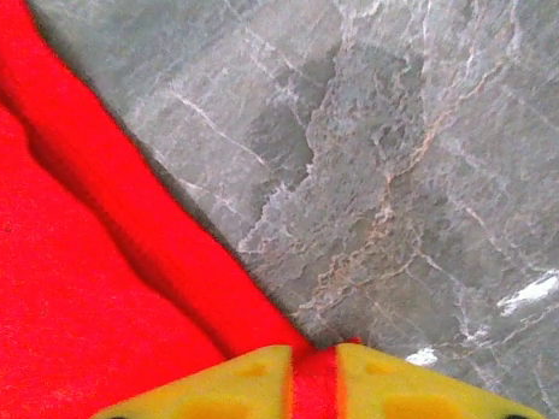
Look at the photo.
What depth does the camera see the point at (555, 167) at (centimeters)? 10.0 cm
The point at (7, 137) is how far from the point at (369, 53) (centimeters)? 8.6 cm
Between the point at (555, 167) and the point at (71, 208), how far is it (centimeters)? 11.3 cm
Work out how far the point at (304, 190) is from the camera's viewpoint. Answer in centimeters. 11.0 cm
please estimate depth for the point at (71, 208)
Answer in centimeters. 11.7 cm
